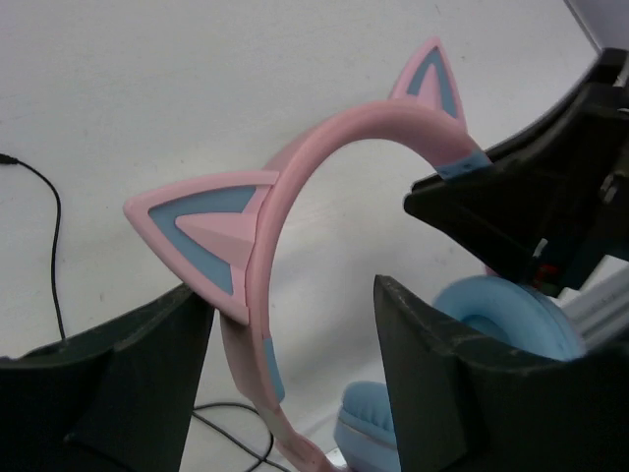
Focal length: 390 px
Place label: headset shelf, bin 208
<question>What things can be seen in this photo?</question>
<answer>cat-ear headphones, black cable, black grippers, white surface</answer>
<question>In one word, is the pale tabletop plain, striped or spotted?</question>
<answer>plain</answer>
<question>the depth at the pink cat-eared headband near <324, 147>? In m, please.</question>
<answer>Roughly 0.140 m.</answer>
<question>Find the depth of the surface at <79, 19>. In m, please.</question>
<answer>Roughly 0.375 m.</answer>
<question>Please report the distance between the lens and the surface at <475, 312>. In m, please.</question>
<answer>Roughly 0.211 m.</answer>
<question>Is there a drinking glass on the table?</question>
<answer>No, there isn't.</answer>
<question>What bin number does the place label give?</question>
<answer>bin 208</answer>
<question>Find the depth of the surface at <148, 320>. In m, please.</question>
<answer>Roughly 0.097 m.</answer>
